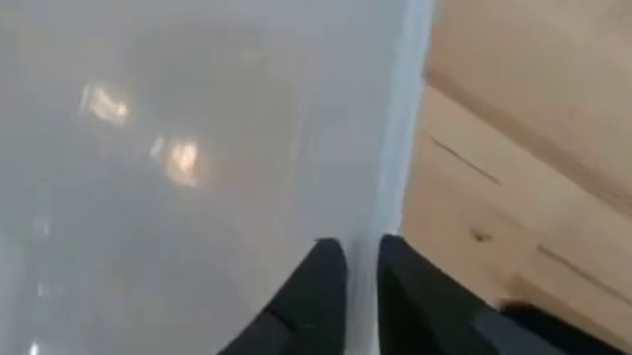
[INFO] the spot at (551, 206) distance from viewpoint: 18.0 centimetres
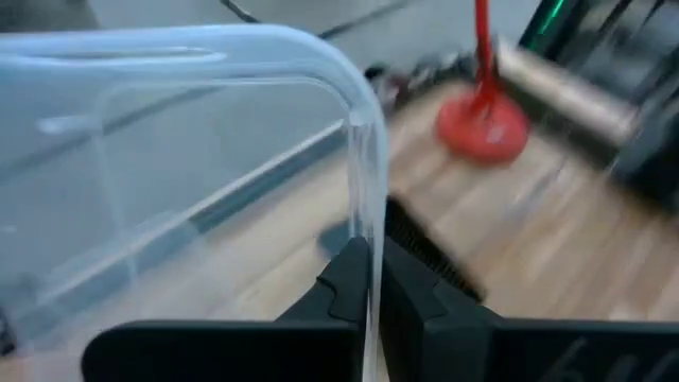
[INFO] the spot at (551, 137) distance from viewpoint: 59.9 centimetres
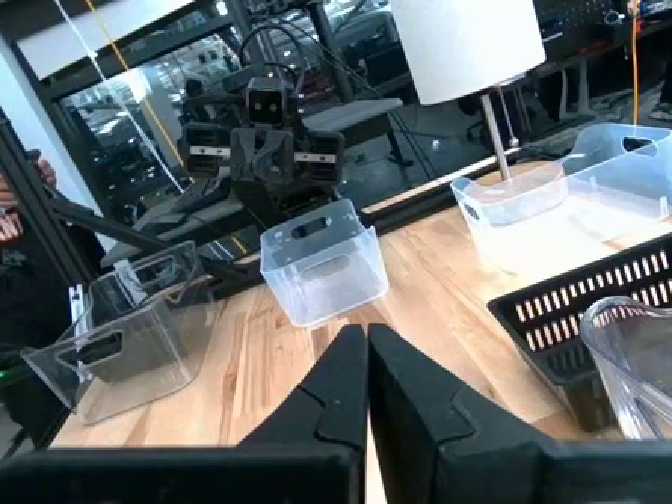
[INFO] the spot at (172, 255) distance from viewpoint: 75.0 centimetres
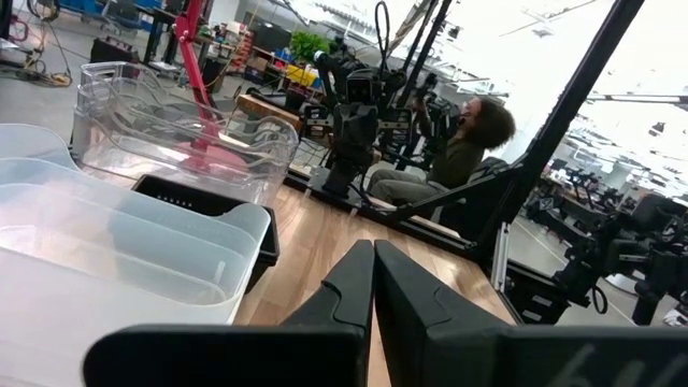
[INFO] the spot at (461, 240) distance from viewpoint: 83.6 centimetres
